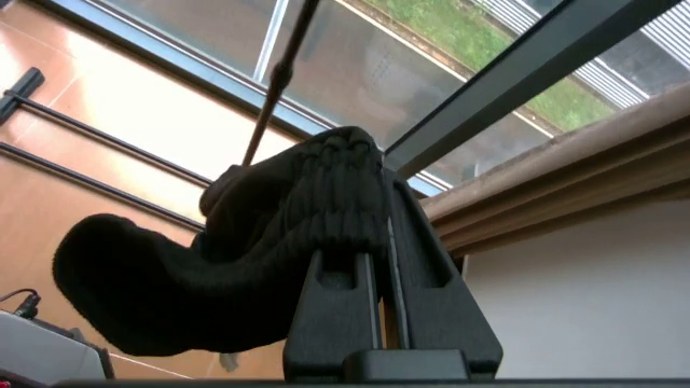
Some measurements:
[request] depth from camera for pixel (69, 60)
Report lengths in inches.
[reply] 47.5 in from the camera.
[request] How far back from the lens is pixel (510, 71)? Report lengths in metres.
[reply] Approximately 0.923 m.
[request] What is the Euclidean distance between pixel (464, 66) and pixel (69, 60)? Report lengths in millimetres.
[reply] It comes to 1339 mm.
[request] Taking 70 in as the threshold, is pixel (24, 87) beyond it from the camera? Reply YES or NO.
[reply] NO
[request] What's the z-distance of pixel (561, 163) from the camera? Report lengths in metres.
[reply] Looks like 0.884 m.
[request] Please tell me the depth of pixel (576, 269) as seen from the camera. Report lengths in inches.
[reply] 41.3 in from the camera.
